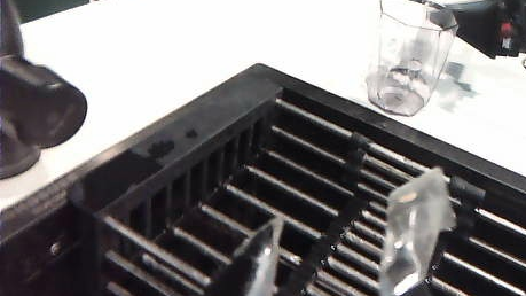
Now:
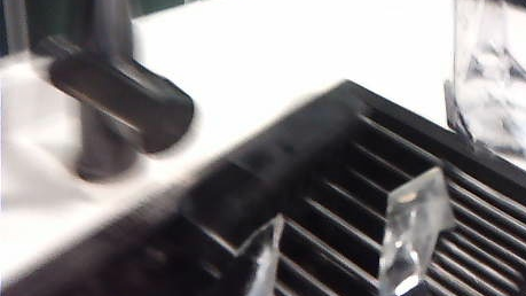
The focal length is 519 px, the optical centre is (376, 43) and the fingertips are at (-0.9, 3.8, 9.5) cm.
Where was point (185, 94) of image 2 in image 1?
[71, 86]
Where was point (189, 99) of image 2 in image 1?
[77, 90]
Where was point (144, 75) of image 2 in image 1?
[26, 69]
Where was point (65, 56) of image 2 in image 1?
out of view
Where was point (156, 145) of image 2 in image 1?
[41, 136]
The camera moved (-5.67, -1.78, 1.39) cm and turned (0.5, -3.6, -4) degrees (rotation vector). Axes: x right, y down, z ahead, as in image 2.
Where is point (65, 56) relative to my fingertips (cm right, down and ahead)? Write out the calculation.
Match in image 1: out of view, so can't triangulate
Estimated depth ~ 24.2 cm
Right of the camera = (x - centre x) * depth / focal length = (65 - 376) * 24.2 / 519 = -14.5 cm
Down from the camera = (y - centre y) * depth / focal length = (56 - 43) * 24.2 / 519 = 0.6 cm
From the fingertips = (right, down, depth) - fingertips = (-14.5, 0.6, 24.2) - (-0.9, 3.8, 9.5) = (-13.6, -3.2, 14.7) cm
Between the fingers? no
